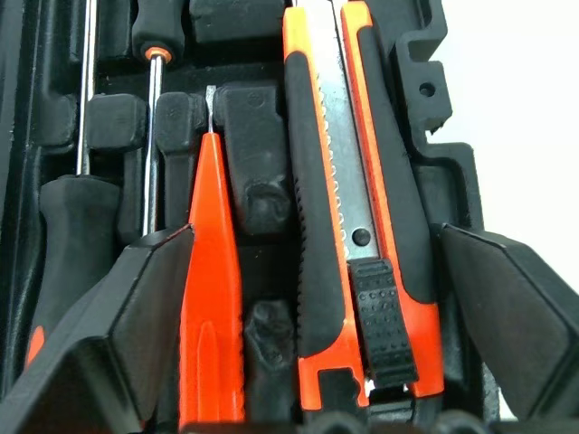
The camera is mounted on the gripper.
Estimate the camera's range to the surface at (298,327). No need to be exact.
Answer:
approximately 4 inches
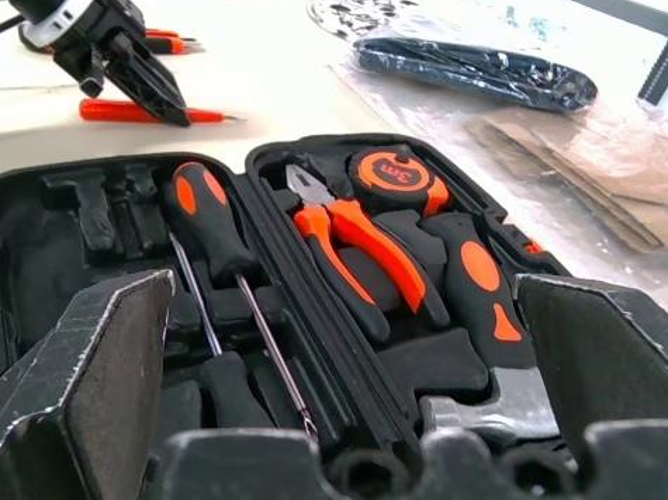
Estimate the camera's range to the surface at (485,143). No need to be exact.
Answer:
approximately 18 inches
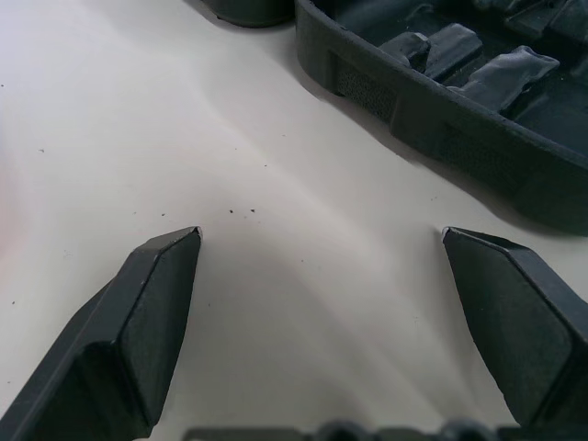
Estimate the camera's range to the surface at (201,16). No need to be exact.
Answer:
approximately 7 inches
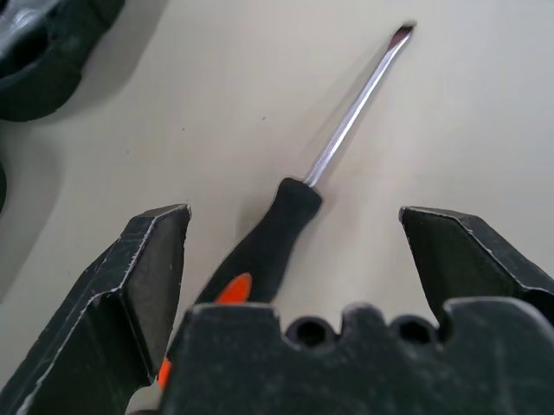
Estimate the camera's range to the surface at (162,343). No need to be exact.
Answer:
approximately 3 inches
